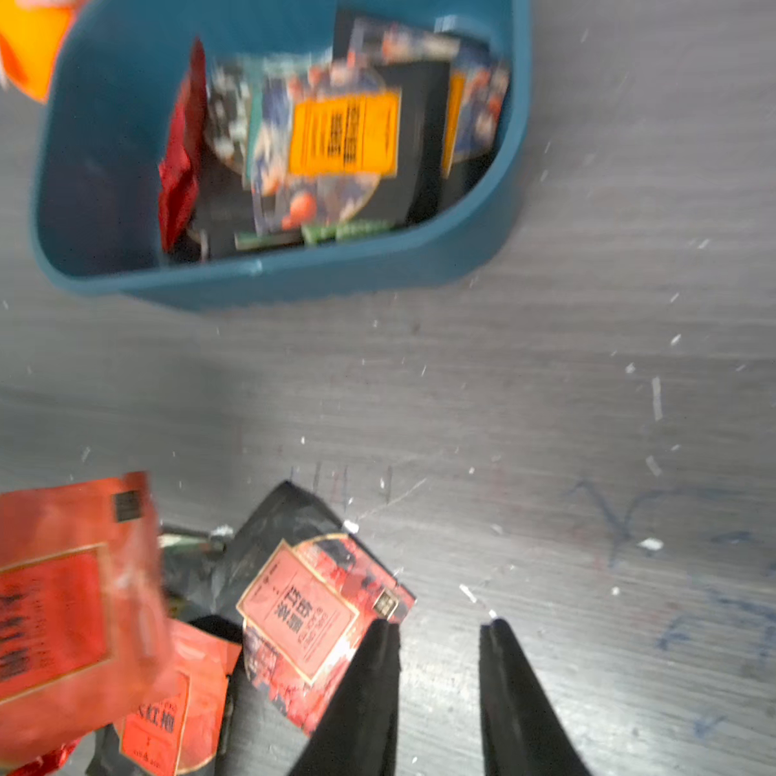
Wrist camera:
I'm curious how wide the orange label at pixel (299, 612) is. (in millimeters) around 51 millimeters
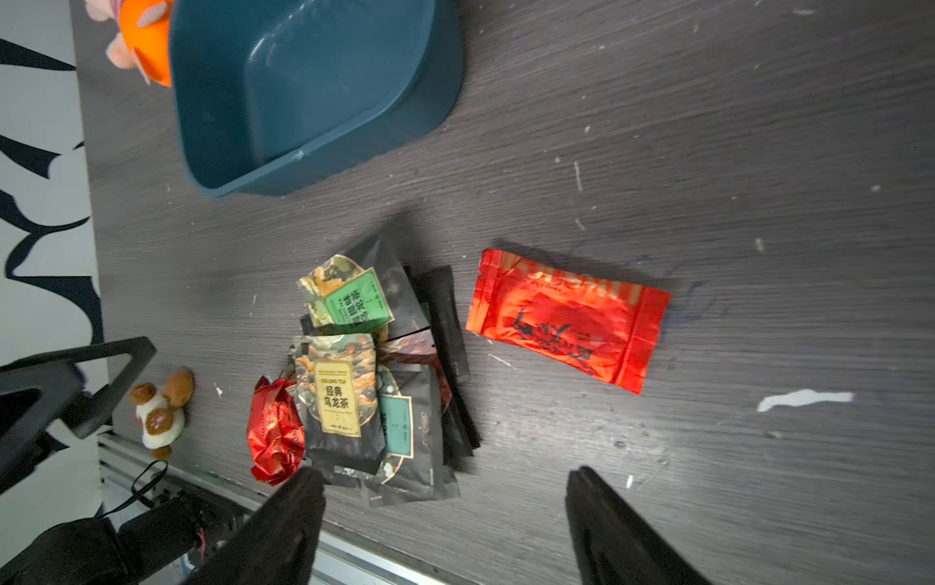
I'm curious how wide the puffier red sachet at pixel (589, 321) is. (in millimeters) around 48 millimeters
